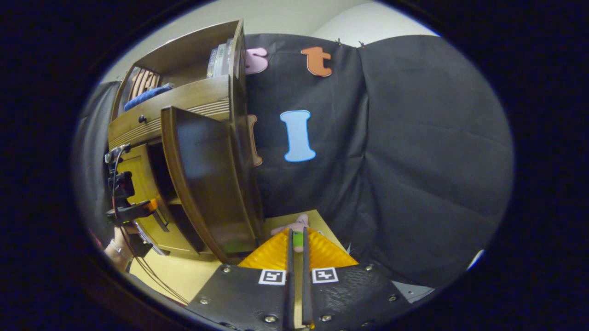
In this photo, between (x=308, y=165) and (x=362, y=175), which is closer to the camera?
(x=308, y=165)

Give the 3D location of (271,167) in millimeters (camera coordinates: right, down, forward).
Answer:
(-117, -11, 760)

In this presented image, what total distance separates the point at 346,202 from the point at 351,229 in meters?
0.349

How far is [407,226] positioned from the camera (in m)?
0.627

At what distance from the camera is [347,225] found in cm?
105.5

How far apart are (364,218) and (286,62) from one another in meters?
1.305

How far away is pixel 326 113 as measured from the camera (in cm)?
74.4

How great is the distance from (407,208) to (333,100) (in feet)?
2.705

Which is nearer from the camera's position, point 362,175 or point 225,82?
point 225,82

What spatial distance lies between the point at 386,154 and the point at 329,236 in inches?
23.49

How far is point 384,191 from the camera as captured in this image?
0.792 metres

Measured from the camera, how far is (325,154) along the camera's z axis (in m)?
0.807

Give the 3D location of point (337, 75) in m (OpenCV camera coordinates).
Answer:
(0.263, -0.641, 0.691)

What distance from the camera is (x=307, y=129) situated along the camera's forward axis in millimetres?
743

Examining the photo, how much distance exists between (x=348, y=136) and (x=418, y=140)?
41.9 cm

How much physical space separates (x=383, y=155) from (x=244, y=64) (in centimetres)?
91.6

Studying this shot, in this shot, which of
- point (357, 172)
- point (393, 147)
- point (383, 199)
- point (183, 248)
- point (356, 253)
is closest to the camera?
point (183, 248)

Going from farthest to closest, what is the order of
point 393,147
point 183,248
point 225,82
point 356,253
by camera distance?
point 356,253 > point 393,147 > point 183,248 > point 225,82

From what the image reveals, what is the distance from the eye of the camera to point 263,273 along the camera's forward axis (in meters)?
0.064

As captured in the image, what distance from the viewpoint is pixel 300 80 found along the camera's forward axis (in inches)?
26.23

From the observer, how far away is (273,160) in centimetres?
75.3

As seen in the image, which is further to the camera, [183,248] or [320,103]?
[320,103]

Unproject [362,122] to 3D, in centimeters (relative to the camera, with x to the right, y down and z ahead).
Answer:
(41.9, -32.5, 79.9)
